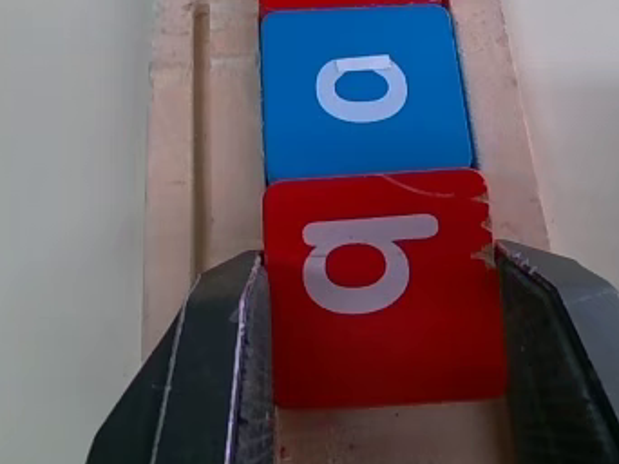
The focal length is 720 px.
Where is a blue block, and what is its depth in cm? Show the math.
Position in the image: (359, 84)
Edge pixels: (262, 97), (461, 83)
Span in the image = sqrt((461 - 262)^2 + (97 - 83)^2) = 199 px
Physical span: about 3.1 cm
Distance = focal length * physical span / span in the image = 720 * 3.1 / 199 = 11.2 cm
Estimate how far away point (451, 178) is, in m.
0.099
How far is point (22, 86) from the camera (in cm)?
12.3
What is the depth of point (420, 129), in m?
0.108
